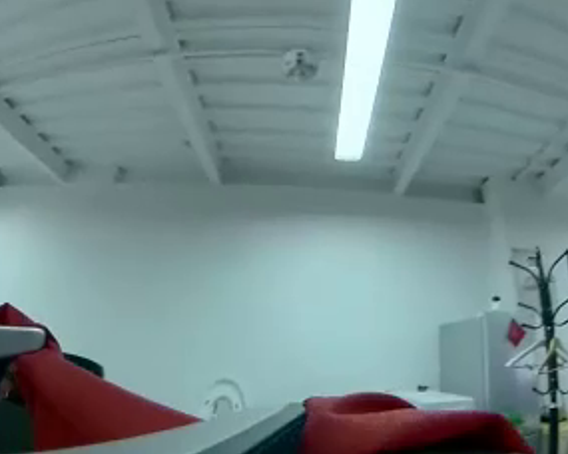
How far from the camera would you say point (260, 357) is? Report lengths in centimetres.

The distance from the camera to point (260, 357) is 208.1 cm.

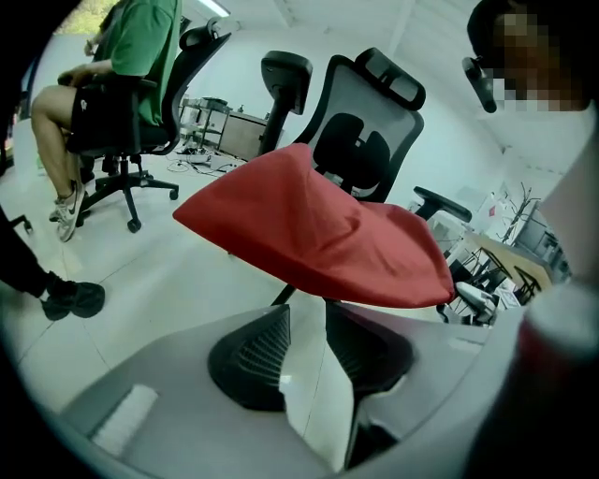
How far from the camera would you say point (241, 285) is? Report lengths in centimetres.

The distance from the camera to point (241, 285) is 48.0 cm.

